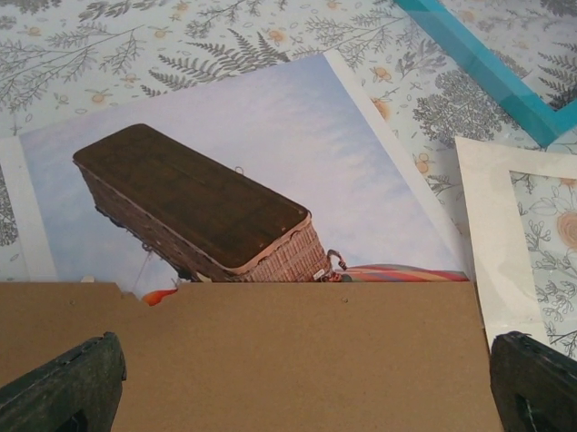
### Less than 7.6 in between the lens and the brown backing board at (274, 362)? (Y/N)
N.

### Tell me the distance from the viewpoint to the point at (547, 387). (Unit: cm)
Approx. 7.1 cm.

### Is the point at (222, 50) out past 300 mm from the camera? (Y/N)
Y.

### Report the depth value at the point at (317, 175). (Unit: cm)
Approx. 31.7 cm.

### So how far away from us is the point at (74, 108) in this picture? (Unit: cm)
Approx. 31.9 cm.

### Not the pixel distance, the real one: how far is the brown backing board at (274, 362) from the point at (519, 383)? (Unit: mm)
Approx. 190 mm.

